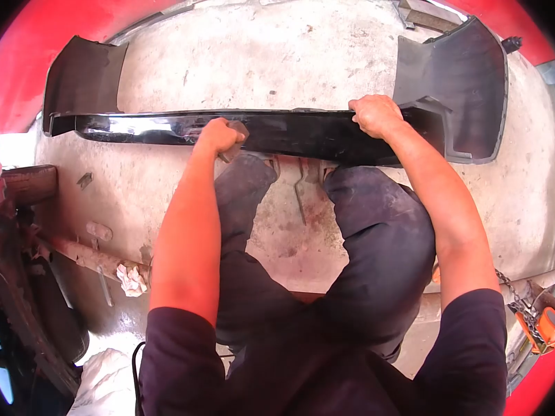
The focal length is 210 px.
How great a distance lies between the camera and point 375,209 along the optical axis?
31.3 cm

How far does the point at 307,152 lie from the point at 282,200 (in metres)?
0.269

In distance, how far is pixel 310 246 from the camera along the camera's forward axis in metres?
0.780

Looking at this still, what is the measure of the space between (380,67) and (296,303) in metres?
0.865

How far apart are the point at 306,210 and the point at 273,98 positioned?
43.3cm

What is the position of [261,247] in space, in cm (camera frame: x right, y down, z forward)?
(-6.1, 15.4, 80.9)

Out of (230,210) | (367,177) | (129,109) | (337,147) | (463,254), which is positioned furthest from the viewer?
(129,109)

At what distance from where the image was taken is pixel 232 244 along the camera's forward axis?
1.314ft

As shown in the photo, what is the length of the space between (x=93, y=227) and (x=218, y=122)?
1107 mm

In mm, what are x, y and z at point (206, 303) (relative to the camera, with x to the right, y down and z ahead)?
(-85, 115, 226)

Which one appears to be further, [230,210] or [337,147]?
[337,147]

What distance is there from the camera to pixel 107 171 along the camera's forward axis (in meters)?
0.885

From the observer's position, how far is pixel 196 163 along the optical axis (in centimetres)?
31.3

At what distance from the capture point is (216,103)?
2.428 ft

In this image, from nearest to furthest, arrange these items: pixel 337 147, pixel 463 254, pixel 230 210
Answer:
pixel 463 254, pixel 230 210, pixel 337 147

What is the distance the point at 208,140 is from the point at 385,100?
34.4 cm

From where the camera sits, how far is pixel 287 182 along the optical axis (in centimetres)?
75.6

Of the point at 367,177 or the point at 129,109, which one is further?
the point at 129,109

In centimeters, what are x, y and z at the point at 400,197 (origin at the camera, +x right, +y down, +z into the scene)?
(18.2, -1.7, 27.5)

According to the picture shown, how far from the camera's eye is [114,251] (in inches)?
36.74

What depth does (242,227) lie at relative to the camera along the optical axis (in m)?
0.455

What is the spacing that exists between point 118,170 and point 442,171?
124.6 cm

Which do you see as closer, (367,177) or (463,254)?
(463,254)
